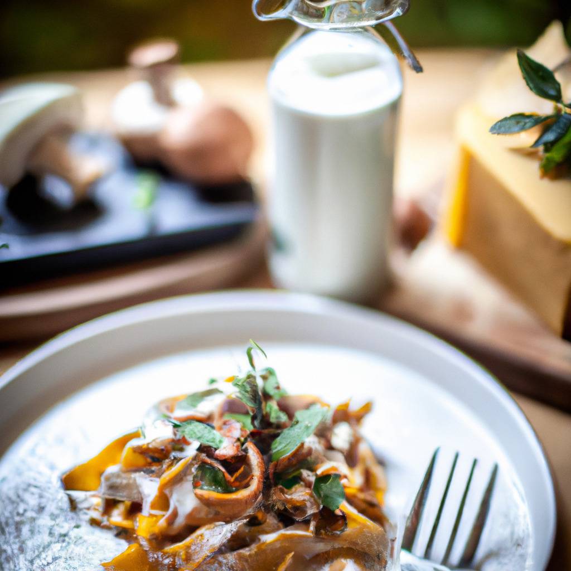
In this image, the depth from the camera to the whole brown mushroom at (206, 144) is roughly 57.0 cm.
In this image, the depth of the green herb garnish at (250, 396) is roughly 39.2 cm.
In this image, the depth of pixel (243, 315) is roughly 49.1 cm.
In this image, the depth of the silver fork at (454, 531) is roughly 40.0 cm.
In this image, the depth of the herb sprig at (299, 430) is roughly 39.1 cm.
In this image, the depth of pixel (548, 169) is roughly 46.3 cm.
